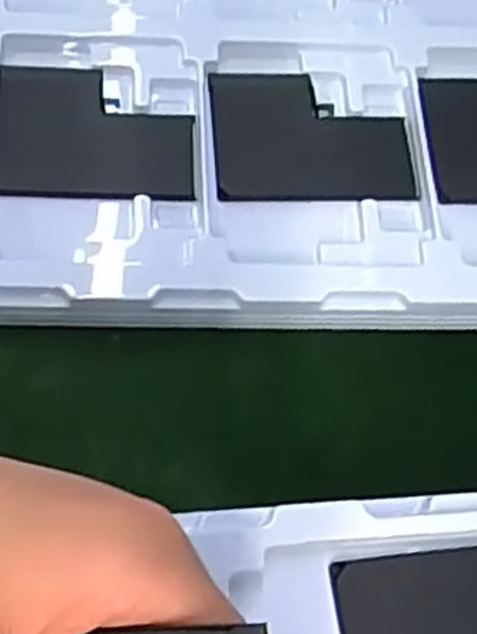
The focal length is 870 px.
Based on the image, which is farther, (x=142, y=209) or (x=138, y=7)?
(x=138, y=7)

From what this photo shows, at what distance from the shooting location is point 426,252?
1.230 ft

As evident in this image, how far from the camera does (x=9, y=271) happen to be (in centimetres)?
34.6

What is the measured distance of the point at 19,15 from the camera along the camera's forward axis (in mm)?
401

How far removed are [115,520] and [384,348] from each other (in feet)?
0.741

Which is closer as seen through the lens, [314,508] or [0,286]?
[314,508]

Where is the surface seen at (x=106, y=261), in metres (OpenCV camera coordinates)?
(-0.055, -0.023, 0.356)

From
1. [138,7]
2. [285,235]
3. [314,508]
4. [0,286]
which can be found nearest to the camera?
[314,508]

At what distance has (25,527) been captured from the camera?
0.562 feet

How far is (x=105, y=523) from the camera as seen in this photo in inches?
6.83

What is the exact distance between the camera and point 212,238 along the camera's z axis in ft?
1.200

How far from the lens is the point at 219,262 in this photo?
1.190 feet

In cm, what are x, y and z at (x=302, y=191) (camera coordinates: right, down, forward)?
(2.9, -5.6, 39.1)

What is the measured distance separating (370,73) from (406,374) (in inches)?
5.75

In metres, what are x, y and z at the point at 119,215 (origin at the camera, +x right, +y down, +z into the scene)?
(-0.052, -0.044, 0.372)

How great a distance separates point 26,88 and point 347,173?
153mm

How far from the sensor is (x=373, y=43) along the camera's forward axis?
0.422 meters

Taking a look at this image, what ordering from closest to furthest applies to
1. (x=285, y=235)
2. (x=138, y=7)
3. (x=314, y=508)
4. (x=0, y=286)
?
(x=314, y=508) → (x=0, y=286) → (x=285, y=235) → (x=138, y=7)

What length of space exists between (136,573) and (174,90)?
28.1cm

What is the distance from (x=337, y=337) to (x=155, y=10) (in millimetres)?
179

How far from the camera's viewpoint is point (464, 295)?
0.367 m

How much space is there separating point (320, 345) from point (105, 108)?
0.145m

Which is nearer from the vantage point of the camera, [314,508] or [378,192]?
[314,508]
